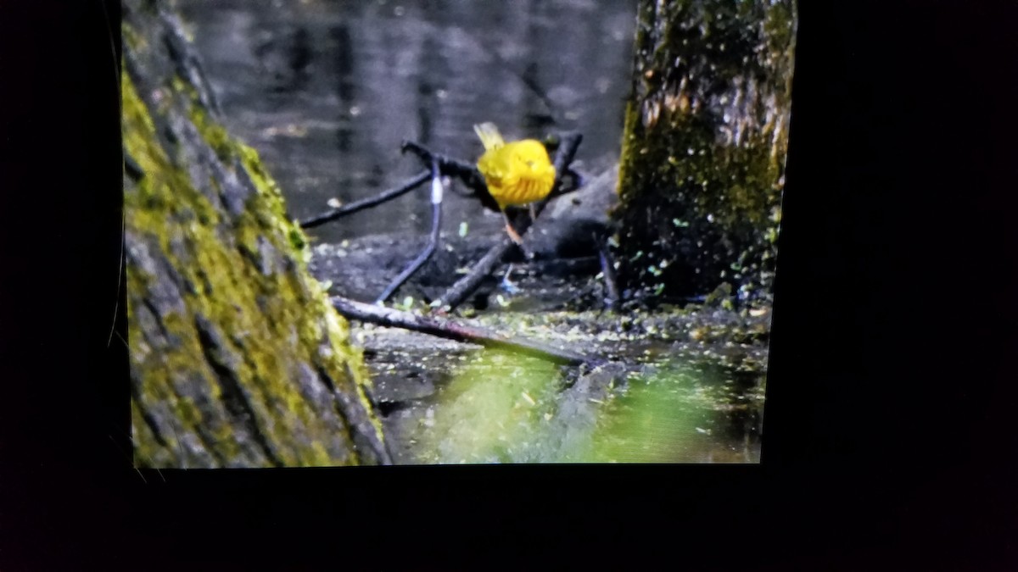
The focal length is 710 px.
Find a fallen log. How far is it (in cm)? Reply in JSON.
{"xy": [456, 330], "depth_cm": 80.9}
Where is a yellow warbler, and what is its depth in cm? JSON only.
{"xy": [514, 171], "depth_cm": 79.4}
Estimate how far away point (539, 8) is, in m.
0.76
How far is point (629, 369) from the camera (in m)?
0.83
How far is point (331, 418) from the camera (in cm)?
80.2
